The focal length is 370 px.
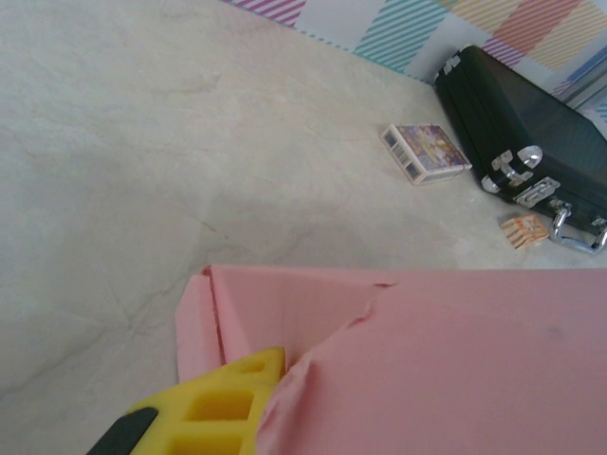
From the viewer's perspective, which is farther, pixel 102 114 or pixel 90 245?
pixel 102 114

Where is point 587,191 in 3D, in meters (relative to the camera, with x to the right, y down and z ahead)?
(0.317, -0.040, 0.403)

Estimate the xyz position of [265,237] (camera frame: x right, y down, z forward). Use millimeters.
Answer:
(-20, 5, 223)

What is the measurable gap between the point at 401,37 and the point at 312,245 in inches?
13.93

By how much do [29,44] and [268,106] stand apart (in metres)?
0.16

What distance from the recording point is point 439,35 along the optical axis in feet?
1.55

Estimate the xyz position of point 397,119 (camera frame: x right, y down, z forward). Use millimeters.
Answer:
(107, -116, 397)

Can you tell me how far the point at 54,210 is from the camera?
171 mm

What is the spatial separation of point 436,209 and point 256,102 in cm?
18.4

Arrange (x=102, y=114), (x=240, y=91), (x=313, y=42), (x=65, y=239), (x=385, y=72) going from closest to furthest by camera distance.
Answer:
(x=65, y=239) → (x=102, y=114) → (x=240, y=91) → (x=313, y=42) → (x=385, y=72)

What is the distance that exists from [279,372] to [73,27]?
269 millimetres

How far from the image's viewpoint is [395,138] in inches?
13.53

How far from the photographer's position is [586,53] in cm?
56.8

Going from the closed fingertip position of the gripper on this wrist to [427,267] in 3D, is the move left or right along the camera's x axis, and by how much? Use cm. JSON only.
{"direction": "right", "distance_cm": 9.8}

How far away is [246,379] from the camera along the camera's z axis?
73 mm

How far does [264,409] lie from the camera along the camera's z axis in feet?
0.20

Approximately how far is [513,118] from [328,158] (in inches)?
8.85

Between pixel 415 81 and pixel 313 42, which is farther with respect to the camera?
pixel 415 81

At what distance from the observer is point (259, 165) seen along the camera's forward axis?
25.4 centimetres

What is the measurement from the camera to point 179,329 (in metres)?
0.16

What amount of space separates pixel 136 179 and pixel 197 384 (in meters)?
0.16

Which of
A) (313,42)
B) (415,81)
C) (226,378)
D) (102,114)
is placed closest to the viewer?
(226,378)

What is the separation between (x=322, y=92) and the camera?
350 mm

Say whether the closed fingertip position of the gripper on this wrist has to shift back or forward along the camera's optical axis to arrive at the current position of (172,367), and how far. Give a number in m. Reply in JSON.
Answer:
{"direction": "forward", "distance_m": 0.067}

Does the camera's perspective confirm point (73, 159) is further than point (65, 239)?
Yes

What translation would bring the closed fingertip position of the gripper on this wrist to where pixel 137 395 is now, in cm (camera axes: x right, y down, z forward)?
(-6.5, 3.2, 5.5)

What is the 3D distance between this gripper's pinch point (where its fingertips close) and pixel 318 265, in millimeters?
140
